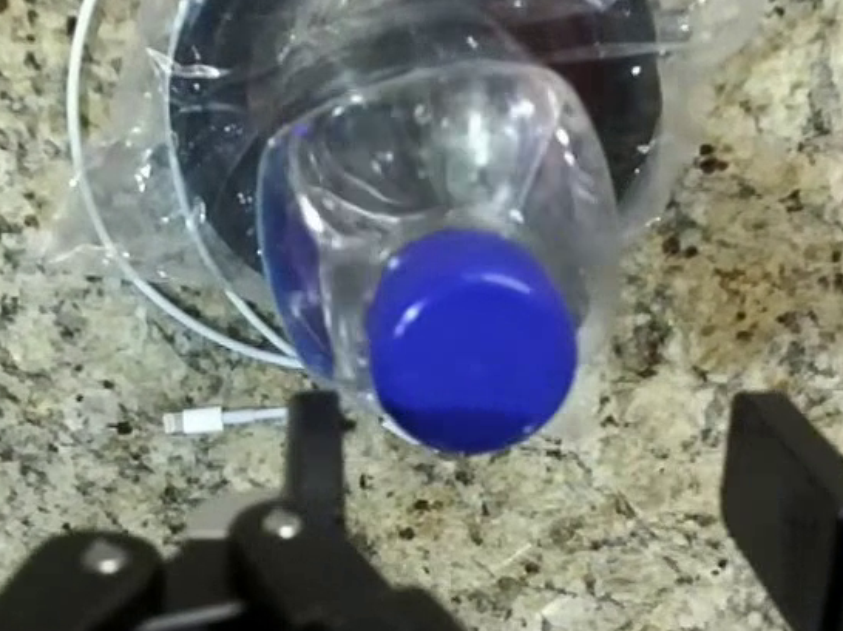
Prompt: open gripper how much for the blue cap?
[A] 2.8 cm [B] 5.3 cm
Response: A

